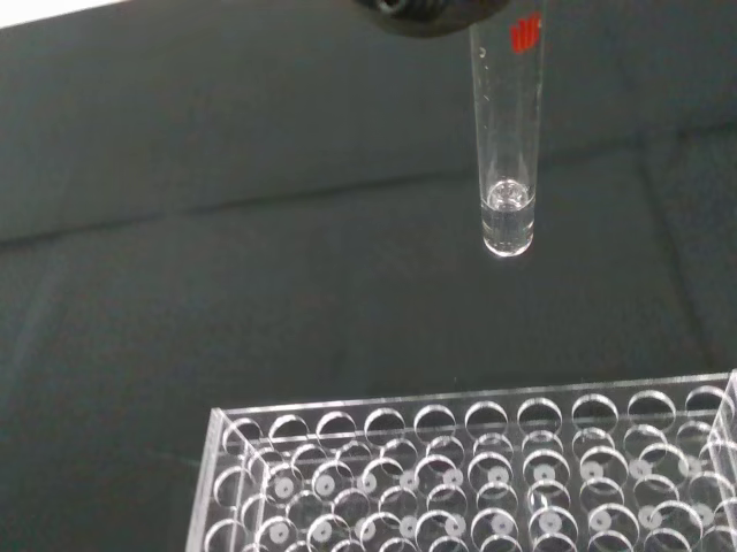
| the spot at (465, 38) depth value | 63.1 centimeters. |
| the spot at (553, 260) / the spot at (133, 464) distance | 29.4 centimeters. |
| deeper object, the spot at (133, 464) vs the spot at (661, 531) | The spot at (133, 464). |
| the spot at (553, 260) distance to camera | 46.1 centimeters. |
